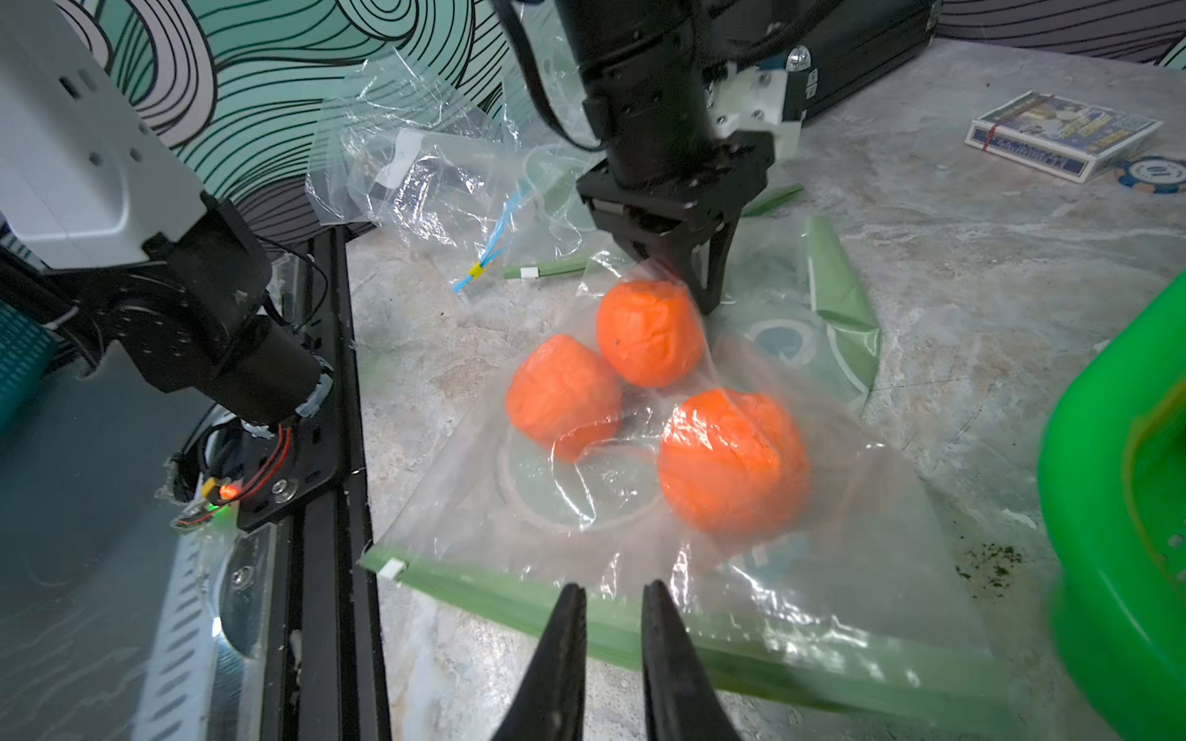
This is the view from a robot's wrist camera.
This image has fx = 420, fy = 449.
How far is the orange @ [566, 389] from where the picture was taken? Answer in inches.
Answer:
About 8.5in.
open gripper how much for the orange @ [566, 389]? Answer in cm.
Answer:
Somewhere near 6.3cm.
